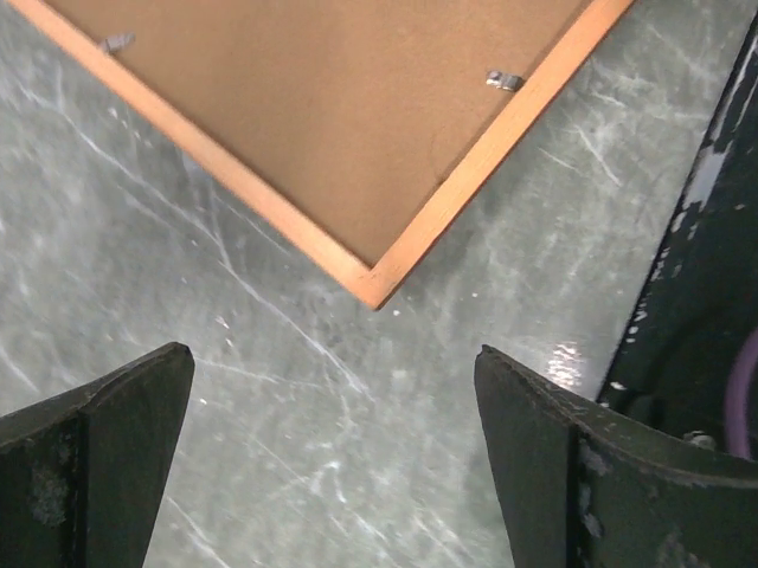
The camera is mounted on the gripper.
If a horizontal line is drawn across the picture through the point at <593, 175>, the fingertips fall below it.
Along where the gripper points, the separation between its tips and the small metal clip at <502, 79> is 166 mm.
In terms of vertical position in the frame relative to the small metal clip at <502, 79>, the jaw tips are further down.
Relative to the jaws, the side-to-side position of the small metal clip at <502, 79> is 81 mm to the right.
